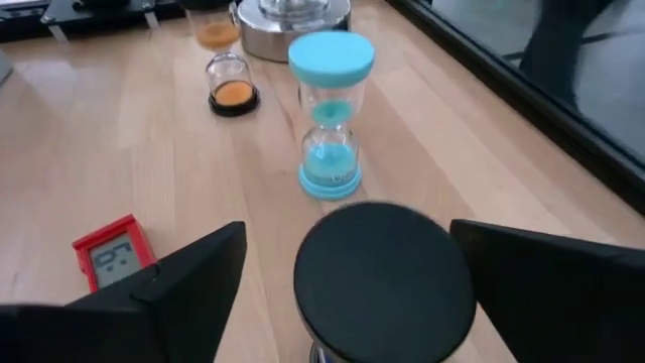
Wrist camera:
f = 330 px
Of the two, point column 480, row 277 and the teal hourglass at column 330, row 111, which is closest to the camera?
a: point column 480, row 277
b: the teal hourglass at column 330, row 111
a: point column 480, row 277

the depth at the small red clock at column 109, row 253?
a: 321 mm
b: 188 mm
b: 188 mm

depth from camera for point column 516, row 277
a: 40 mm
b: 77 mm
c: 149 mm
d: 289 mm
b: 77 mm

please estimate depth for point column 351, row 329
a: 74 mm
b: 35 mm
a: 74 mm

